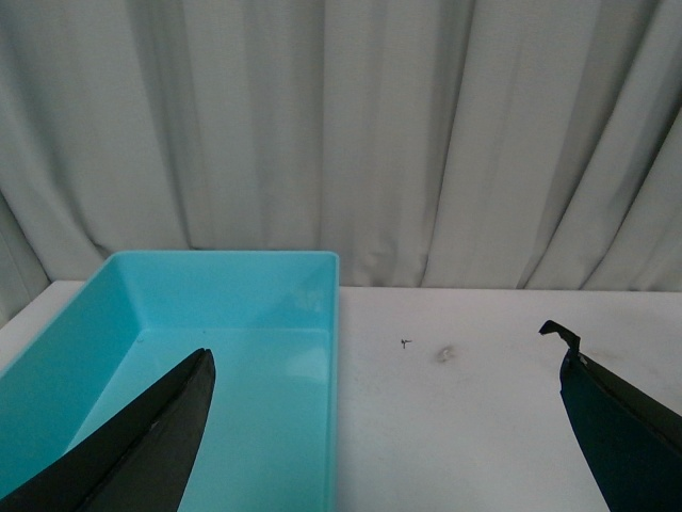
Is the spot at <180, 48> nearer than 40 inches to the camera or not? yes
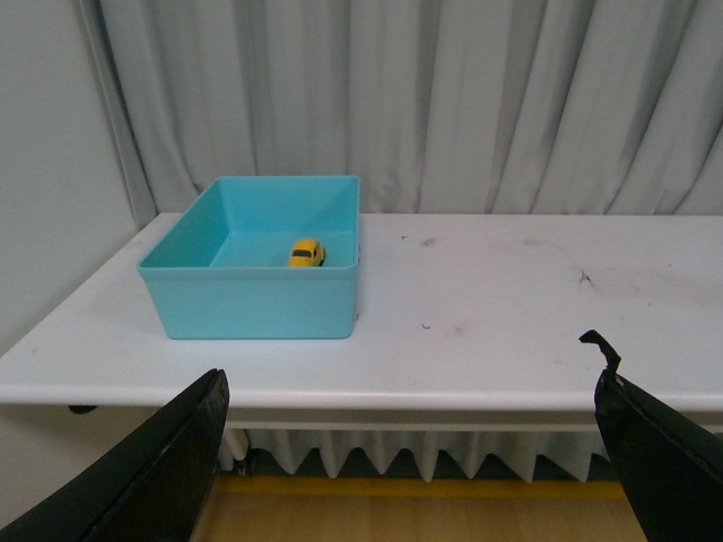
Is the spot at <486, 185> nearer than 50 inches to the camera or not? yes
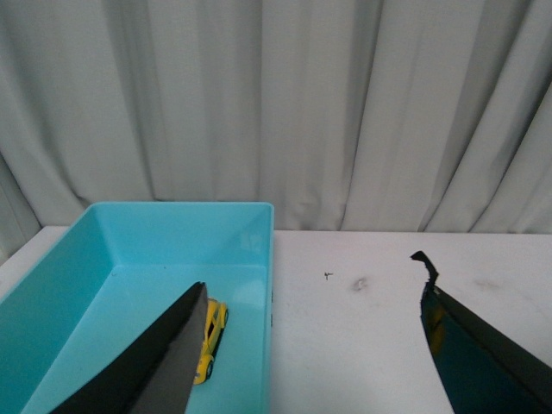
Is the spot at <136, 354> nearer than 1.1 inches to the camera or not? no
